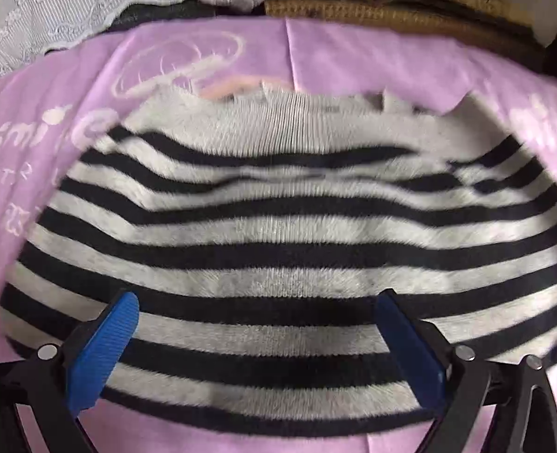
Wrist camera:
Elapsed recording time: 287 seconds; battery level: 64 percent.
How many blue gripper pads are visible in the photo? Two
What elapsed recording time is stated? 287 seconds
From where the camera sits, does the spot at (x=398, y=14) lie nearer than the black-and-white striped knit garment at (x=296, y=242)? No.
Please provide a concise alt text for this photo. A striped knit item lies on a purple printed sheet in front of a gripper with blue pads.
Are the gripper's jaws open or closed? Open
